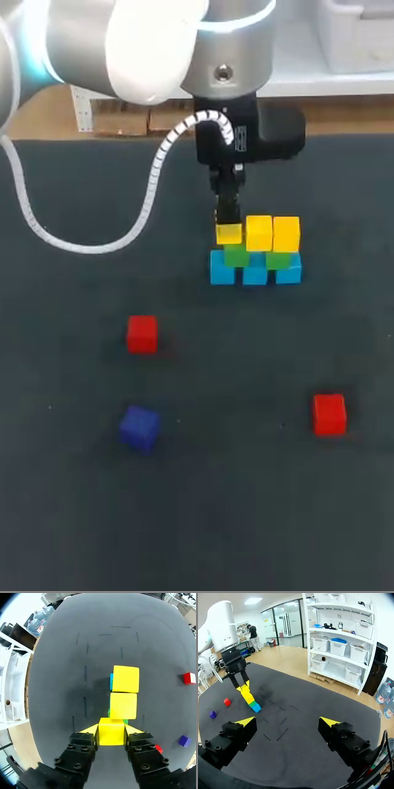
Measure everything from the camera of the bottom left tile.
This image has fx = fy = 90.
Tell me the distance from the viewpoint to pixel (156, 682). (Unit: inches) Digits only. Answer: 6.6
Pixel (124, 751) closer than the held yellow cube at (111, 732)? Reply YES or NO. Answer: NO
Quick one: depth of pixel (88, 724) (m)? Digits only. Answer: 0.186
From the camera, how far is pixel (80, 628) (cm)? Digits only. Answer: 20.8
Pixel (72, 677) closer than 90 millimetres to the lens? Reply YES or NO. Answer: NO
